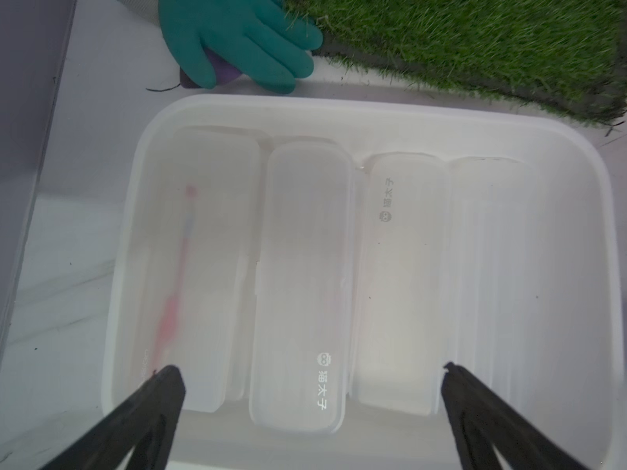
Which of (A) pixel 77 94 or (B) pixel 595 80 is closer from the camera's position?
(B) pixel 595 80

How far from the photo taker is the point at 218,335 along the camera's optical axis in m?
0.206

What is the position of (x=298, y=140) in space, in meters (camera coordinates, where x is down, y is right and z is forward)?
(-0.076, -0.012, 0.226)

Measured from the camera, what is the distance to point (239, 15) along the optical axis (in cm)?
25.7

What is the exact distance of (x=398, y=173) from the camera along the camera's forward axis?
9.38 inches

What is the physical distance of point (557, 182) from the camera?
0.216m

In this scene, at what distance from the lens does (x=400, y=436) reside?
210 mm

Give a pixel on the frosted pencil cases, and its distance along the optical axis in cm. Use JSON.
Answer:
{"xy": [301, 264], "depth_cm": 21.5}

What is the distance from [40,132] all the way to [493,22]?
0.478 metres

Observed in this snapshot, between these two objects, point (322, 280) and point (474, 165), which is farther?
point (474, 165)

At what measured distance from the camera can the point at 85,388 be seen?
25.1cm

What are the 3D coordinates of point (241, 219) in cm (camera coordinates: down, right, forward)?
(-1.2, -5.9, 21.6)

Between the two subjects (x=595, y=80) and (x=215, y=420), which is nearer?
(x=215, y=420)

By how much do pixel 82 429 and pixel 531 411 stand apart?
1.301 feet

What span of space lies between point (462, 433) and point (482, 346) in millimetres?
176

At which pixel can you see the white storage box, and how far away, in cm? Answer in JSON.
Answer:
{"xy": [395, 111], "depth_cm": 19.9}

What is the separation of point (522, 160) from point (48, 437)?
49.1 cm

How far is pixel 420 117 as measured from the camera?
0.200 metres

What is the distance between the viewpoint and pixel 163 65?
0.925 feet
